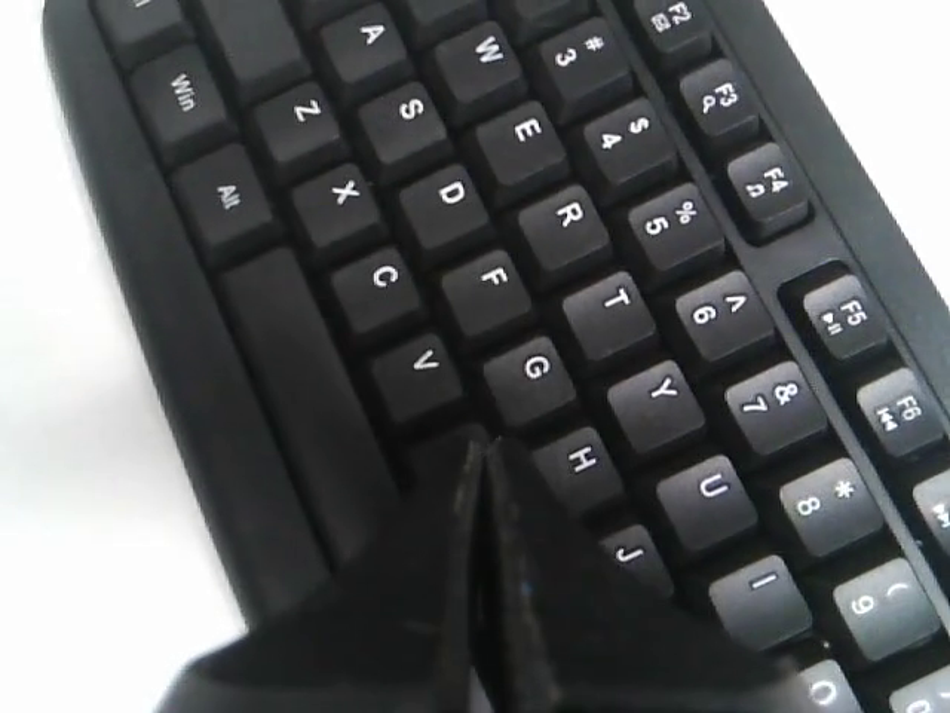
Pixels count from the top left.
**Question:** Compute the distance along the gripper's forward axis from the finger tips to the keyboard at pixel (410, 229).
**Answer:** About 41 mm along the axis.

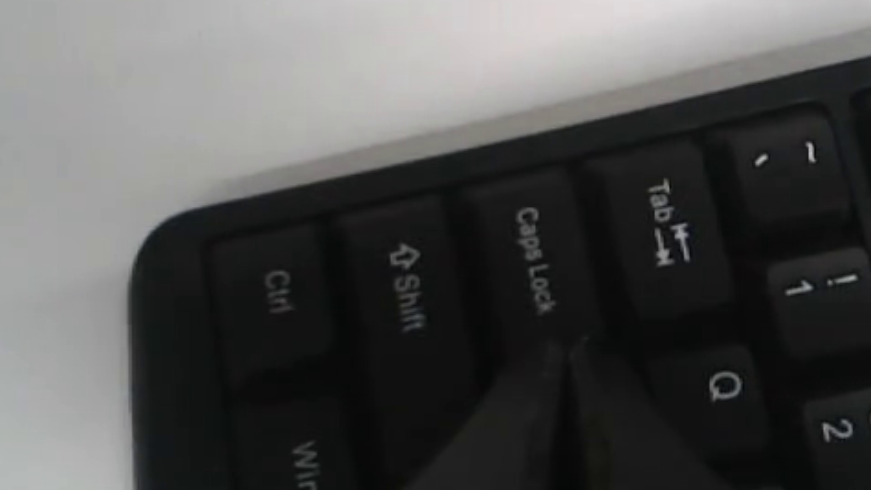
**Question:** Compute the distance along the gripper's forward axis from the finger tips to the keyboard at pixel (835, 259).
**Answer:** About 16 mm along the axis.

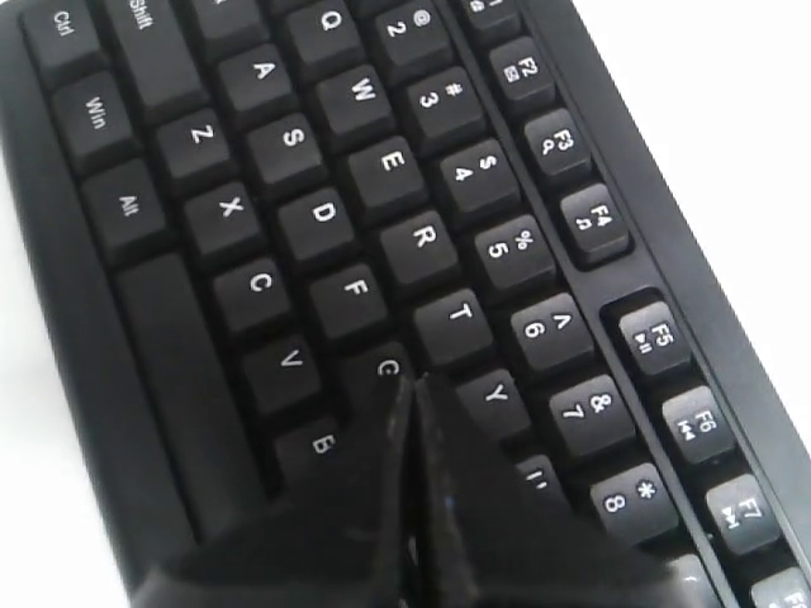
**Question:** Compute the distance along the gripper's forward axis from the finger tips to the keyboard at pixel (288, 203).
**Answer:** About 38 mm along the axis.

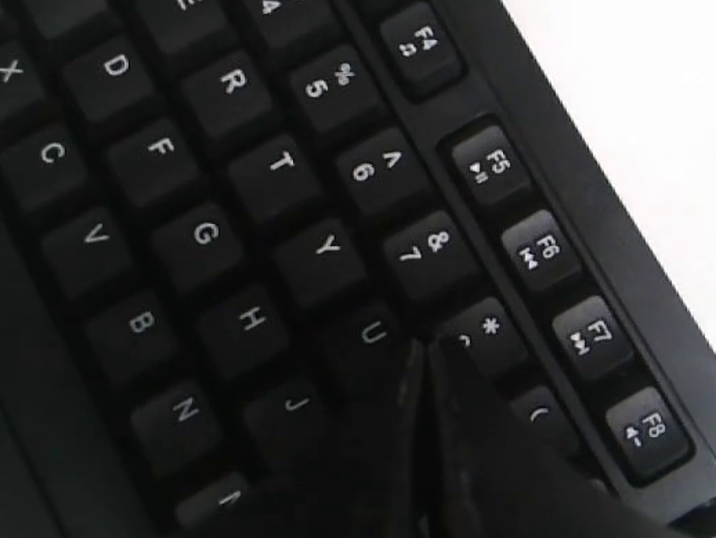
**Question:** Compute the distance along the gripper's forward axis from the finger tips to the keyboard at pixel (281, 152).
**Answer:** About 31 mm along the axis.

